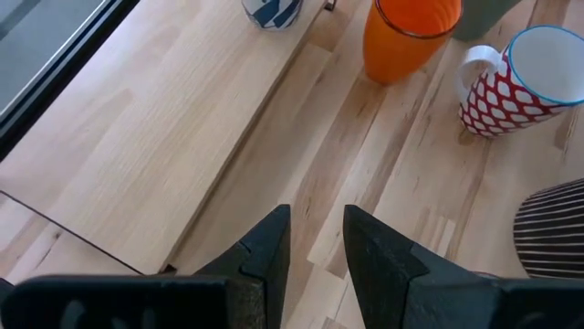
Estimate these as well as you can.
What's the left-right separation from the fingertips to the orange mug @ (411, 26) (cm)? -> 10.8 cm right.
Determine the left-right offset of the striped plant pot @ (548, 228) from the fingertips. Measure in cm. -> 23.5 cm right.
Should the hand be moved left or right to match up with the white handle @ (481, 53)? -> Right.
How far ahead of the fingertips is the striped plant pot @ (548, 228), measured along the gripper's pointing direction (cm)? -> 14.9 cm.
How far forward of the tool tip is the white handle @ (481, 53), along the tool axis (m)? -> 0.209 m.
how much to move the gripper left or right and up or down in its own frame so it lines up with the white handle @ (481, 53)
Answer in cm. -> 17.1 cm right, 6.2 cm up.
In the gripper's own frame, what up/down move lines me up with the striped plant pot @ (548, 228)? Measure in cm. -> 9.6 cm down.
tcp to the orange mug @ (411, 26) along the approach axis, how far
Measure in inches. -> 9.2 in.
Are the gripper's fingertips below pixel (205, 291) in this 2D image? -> No.
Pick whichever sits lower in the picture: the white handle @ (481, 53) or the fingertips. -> The fingertips.
